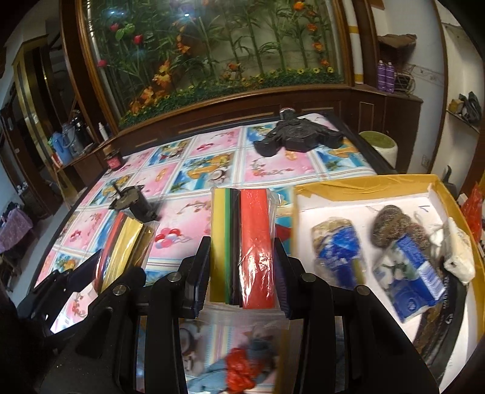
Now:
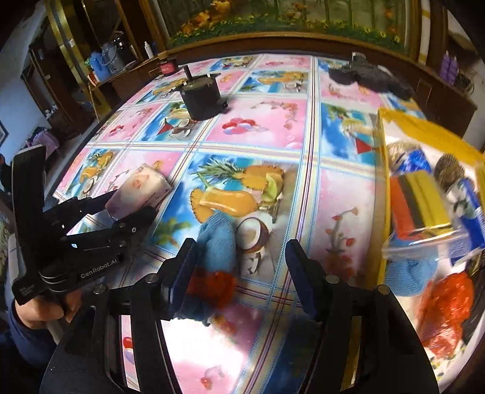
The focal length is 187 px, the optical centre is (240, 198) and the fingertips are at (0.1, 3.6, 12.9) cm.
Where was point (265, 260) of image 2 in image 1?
[196, 361]
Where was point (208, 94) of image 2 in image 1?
[136, 209]
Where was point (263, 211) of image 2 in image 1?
[189, 323]
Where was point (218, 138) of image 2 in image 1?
[151, 253]
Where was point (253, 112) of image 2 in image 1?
[179, 219]
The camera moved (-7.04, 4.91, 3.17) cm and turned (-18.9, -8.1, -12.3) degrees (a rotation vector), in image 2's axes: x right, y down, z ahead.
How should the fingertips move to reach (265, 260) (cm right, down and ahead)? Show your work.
Same point in image 1: (196, 361)
Lens distortion: too large to triangulate
Estimated depth ≈ 14.6 cm
Right of the camera ≈ 2.1 cm
Down from the camera ≈ 5.1 cm
From the fingertips = (right, down, depth) - fingertips = (2.1, 5.1, 14.6) - (0.1, 3.6, 12.9) = (2.0, 1.5, 1.7) cm
Is that point where the fingertips would close? maybe
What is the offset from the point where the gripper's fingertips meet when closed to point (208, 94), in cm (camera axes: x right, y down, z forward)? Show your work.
Same point in image 1: (136, 209)
Lens distortion: too large to triangulate
Estimated depth ≈ 23.8 cm
Right of the camera ≈ -4.6 cm
Down from the camera ≈ -15.0 cm
From the fingertips = (right, down, depth) - fingertips = (-4.6, -15.0, 23.8) - (0.1, 3.6, 12.9) = (-4.7, -18.6, 10.9) cm
Is that point where the fingertips would close? no
